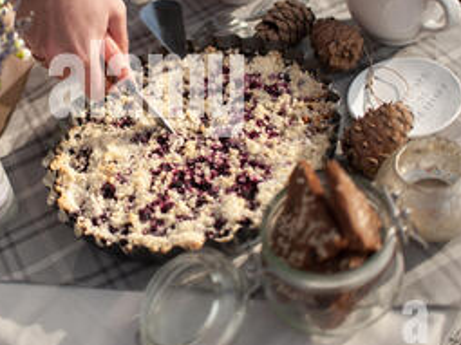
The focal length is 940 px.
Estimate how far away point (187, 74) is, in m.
0.967
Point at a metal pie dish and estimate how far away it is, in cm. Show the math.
Location: (217, 241)
Edge pixels: (76, 233), (315, 64)
Apparent span = √((315 - 76)² + (233 - 64)²) = 293 px
True span ≈ 25.5 cm
Depth = focal length × true span / apparent span = 940 × 25.5 / 293 = 81.8 cm
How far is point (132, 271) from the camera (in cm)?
84.4
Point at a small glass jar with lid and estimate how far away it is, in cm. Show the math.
Location: (295, 295)
Edge pixels: (140, 320), (404, 261)
Apparent span = √((404 - 140)² + (320 - 261)²) = 271 px
True span ≈ 22.0 cm
Depth = focal length × true span / apparent span = 940 × 22.0 / 271 = 76.3 cm
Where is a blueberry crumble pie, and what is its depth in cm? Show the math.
Location: (190, 161)
Edge pixels: (60, 208), (335, 103)
Apparent span = √((335 - 60)² + (208 - 103)²) = 294 px
True span ≈ 27.7 cm
Depth = focal length × true span / apparent span = 940 × 27.7 / 294 = 88.6 cm
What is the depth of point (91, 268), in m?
0.852
